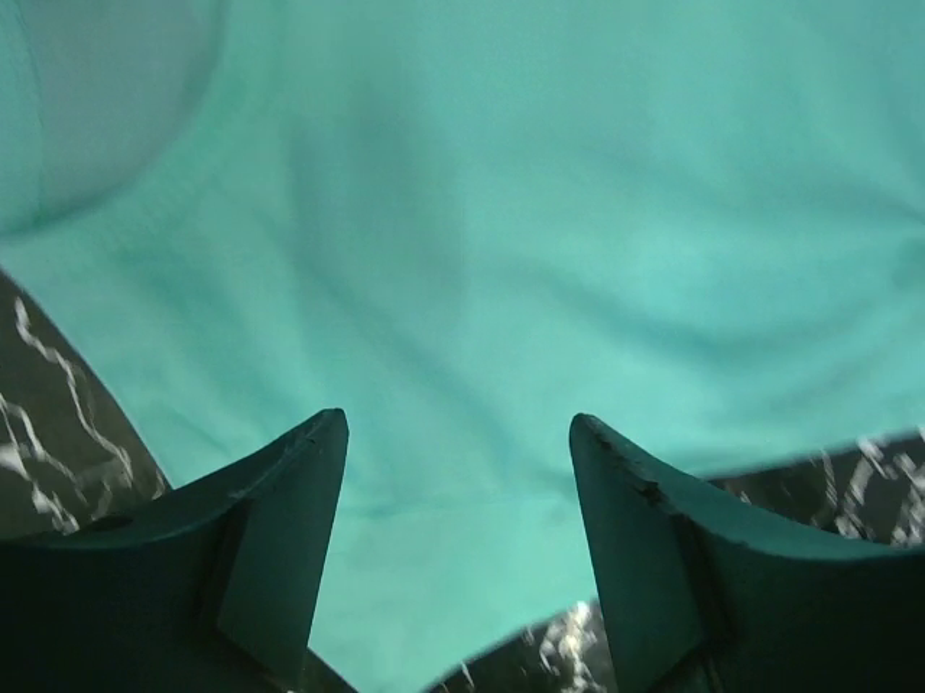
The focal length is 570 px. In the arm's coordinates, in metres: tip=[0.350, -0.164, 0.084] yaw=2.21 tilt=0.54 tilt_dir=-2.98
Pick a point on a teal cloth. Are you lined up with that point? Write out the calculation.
Teal cloth: at (473, 223)
Where the gripper would land: (406, 326)
Offset right in the image ≈ 0.026 m
Offset up in the image ≈ 0.039 m
Image right, in the arm's axes = (cos(yaw), sin(yaw)) = (cos(2.21), sin(2.21)) = (-0.597, 0.803)
Image up, in the arm's axes = (-sin(yaw), cos(yaw)) = (-0.803, -0.597)
Move = offset right × image right + offset up × image up = 0.026 × (-0.597, 0.803) + 0.039 × (-0.803, -0.597) = (-0.047, -0.002) m
Target = tip + move = (0.350, -0.164) + (-0.047, -0.002) = (0.303, -0.166) m
Distance to move = √((-0.047)² + (-0.002)²) = 0.047 m
Lined up (within 0.02 m)? 0.047 ≥ 0.02, so no
